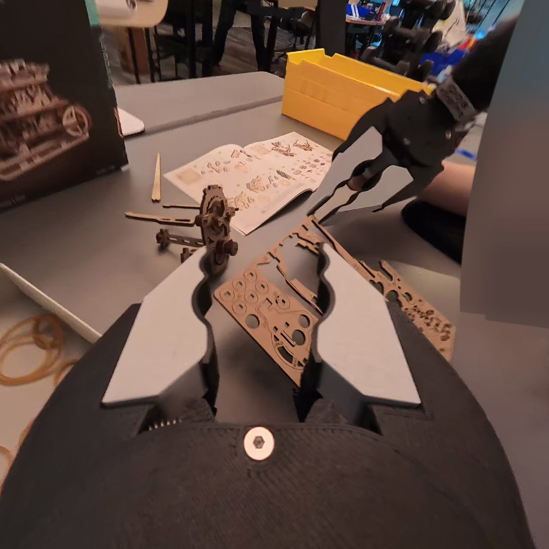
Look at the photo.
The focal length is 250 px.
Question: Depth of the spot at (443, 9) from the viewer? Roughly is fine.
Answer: Roughly 33 inches

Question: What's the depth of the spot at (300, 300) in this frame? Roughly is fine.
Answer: Roughly 9 inches

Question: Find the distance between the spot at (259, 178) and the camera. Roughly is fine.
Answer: Roughly 13 inches

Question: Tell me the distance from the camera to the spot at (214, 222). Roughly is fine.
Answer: Roughly 8 inches

